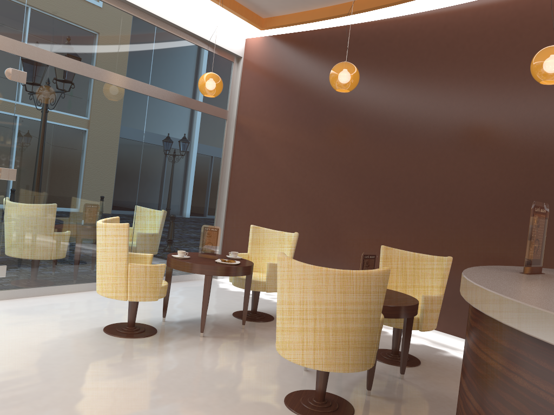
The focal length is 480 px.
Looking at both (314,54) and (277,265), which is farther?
(314,54)

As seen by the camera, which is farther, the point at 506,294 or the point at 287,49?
the point at 287,49

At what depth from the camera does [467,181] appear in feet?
17.2

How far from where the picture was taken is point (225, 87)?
7.36 m

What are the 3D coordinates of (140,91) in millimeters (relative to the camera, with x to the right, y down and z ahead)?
(-1725, -1471, 6083)

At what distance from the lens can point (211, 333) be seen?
4.62 m

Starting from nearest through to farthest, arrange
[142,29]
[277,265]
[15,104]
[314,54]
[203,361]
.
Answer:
[277,265]
[203,361]
[15,104]
[142,29]
[314,54]

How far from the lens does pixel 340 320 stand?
9.45 ft

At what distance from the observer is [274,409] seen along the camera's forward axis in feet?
10.2

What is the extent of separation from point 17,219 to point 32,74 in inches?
59.5

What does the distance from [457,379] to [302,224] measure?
3127 millimetres

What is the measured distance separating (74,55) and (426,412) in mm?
4944

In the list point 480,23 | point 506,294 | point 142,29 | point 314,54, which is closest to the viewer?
point 506,294

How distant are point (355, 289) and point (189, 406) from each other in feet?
4.22

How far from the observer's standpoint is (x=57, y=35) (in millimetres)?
5136

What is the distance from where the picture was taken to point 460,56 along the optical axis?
17.7ft

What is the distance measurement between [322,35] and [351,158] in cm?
182

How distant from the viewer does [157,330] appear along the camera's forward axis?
178 inches

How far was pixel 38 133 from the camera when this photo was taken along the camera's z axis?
5.08 m

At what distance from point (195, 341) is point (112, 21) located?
385 centimetres

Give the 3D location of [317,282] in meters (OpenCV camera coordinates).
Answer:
(0.25, 0.45, 2.88)

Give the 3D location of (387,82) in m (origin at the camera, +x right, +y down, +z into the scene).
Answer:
(1.38, -1.57, 6.03)

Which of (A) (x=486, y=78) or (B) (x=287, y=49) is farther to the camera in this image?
(B) (x=287, y=49)
